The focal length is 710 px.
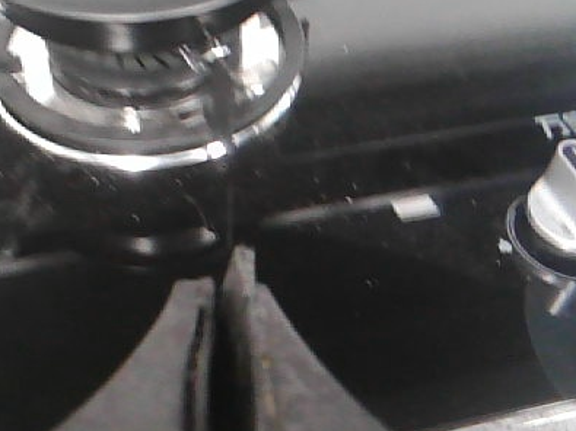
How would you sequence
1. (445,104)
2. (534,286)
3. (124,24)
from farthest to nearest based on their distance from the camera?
1. (445,104)
2. (534,286)
3. (124,24)

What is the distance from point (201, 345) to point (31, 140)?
28.2cm

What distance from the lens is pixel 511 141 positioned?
0.376 m

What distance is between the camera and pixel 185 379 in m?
0.087

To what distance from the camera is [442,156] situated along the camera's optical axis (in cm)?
36.8

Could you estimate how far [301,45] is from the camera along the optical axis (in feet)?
1.319

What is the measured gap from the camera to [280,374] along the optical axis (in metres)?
0.088

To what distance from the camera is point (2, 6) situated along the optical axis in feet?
0.976

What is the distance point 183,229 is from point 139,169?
42mm

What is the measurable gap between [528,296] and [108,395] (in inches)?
10.44

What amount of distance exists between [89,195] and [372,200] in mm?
135

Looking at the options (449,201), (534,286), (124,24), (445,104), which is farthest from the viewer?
(445,104)

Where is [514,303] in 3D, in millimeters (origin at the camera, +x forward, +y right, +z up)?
(313, 94, -36)

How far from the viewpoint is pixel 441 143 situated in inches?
14.68

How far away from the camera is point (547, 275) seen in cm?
32.4

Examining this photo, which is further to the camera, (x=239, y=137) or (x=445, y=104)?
(x=445, y=104)

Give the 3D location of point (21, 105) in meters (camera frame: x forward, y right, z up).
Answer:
(0.352, -0.135, 0.056)

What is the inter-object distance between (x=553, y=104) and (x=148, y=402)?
0.362 meters

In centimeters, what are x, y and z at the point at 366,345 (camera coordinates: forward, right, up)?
(29.5, 3.1, -5.2)

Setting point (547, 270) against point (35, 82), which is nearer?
point (547, 270)

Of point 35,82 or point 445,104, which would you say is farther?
point 445,104

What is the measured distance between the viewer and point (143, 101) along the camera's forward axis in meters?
0.353

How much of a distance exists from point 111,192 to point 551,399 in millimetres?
206
